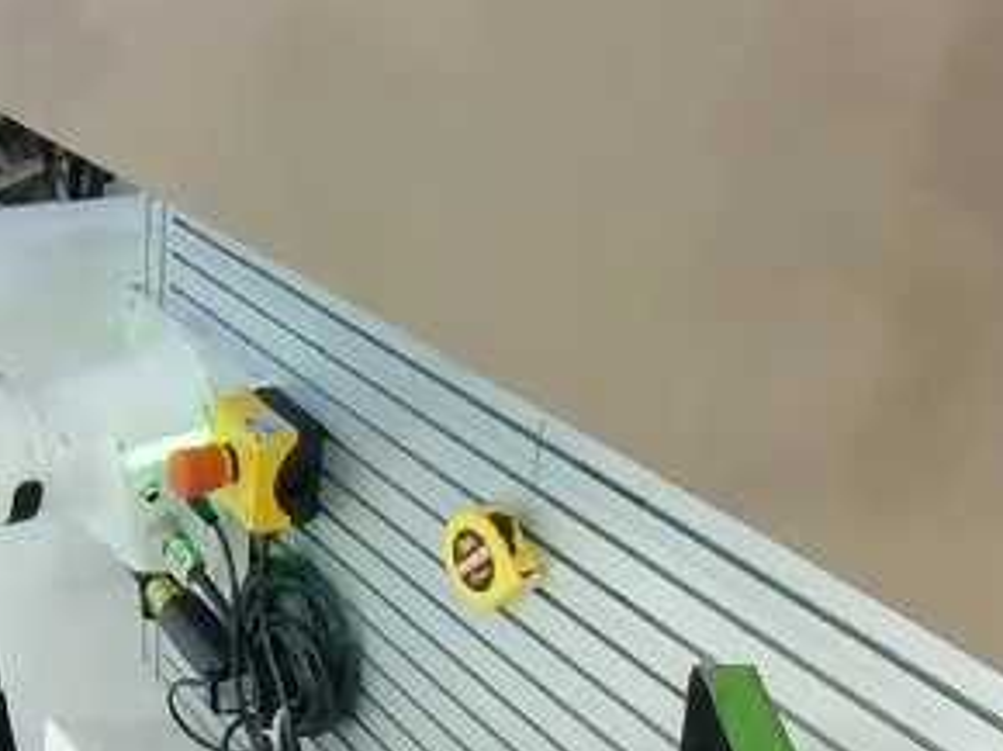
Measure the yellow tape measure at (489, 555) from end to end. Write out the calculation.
Physical size ≈ 5.6 cm
Edge pixels: (466, 514), (512, 596)
Size in pixels = √((512 - 466)² + (596 - 514)²) = 94 px
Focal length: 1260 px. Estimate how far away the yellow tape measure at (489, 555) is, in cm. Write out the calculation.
Depth = focal length × physical size / size in pixels = 1260 × 5.6 / 94 = 75.1 cm
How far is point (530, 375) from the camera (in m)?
0.491
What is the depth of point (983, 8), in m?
0.302
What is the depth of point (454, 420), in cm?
77.0
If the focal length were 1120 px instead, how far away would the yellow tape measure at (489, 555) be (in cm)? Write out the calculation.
Depth = focal length × physical size / size in pixels = 1120 × 5.6 / 94 = 66.7 cm
